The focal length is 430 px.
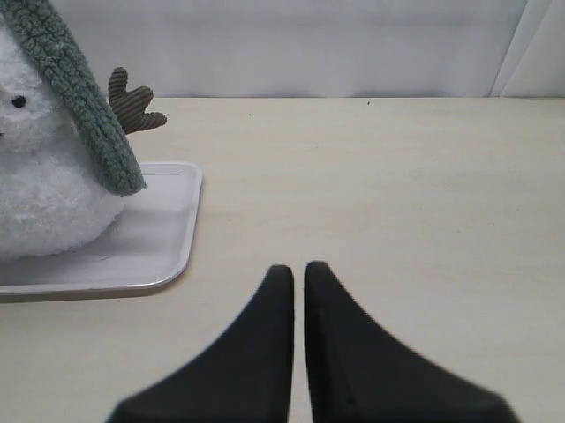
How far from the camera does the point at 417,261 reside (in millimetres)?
394

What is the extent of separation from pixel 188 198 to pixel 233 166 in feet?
0.265

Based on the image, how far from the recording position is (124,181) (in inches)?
12.66

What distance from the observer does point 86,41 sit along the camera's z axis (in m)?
0.645

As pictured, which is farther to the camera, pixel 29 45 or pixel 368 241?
pixel 368 241

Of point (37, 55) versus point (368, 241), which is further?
point (368, 241)

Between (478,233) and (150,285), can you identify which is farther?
(478,233)

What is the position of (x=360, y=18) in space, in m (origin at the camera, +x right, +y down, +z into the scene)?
(0.115, -0.253, 0.634)

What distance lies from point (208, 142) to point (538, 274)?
0.396 m

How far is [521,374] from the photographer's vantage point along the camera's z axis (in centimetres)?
30.4

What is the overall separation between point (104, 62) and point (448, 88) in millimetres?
539

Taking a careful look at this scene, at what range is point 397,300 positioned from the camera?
356mm

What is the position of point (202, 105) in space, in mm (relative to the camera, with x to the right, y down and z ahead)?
(-121, -136, 671)

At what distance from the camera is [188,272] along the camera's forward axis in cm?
37.5

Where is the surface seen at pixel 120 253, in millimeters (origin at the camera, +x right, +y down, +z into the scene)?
(-144, 54, 393)

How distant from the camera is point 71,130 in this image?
324mm

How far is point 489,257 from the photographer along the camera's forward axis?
40.1cm

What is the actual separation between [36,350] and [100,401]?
6.8 cm

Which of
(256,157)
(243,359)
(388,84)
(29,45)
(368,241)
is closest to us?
(243,359)

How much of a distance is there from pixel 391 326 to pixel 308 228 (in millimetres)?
129

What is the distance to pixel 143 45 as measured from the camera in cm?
64.9

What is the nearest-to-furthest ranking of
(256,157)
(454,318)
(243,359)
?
(243,359), (454,318), (256,157)

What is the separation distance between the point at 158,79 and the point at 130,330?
46.0 cm
